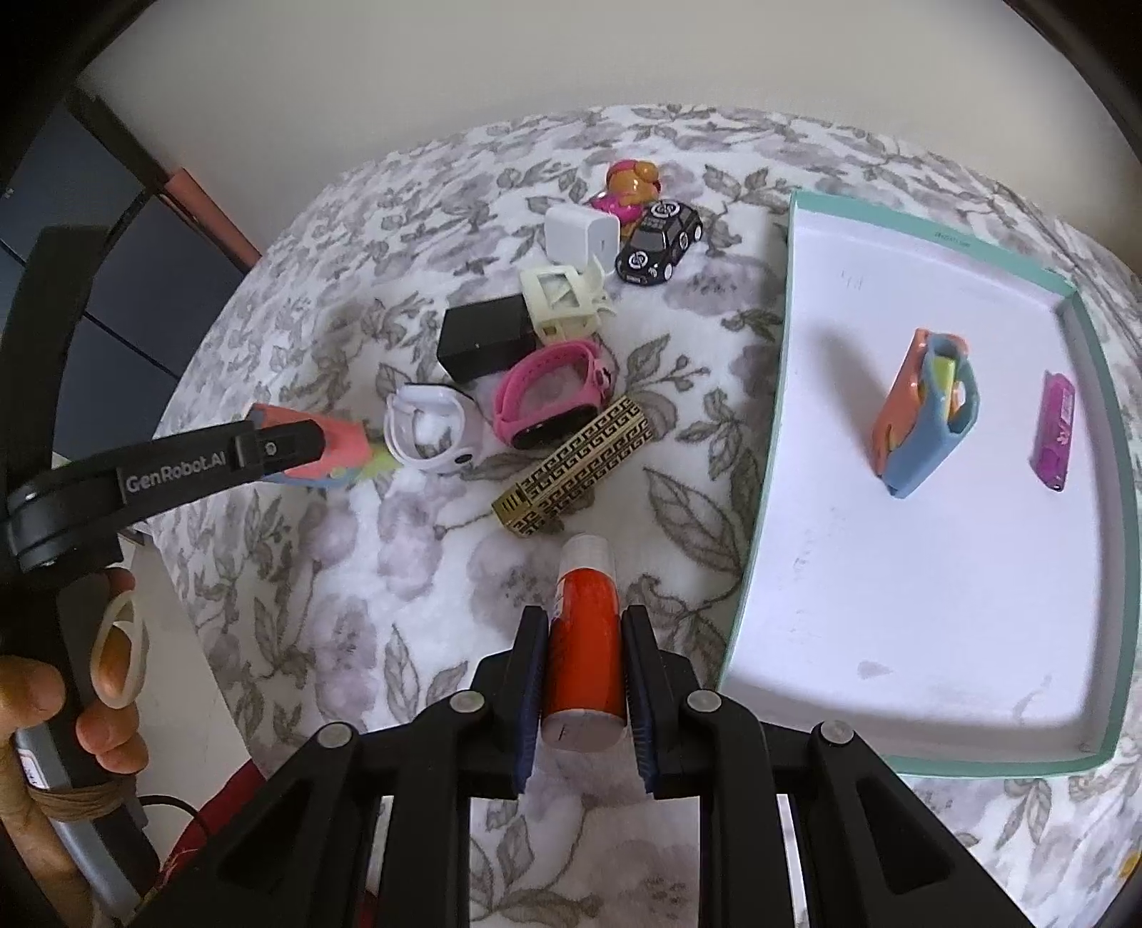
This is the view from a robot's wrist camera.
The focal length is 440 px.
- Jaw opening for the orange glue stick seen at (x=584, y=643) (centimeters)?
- Looks like 1.8 cm.
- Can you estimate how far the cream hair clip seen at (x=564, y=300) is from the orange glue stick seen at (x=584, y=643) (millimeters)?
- Roughly 183 mm in a straight line.
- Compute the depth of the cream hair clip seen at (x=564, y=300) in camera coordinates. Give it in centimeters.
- Its depth is about 21.9 cm.
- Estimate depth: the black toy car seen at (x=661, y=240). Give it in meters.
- About 0.220 m from the camera.
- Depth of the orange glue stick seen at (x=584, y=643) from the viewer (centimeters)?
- It's about 10.5 cm away.
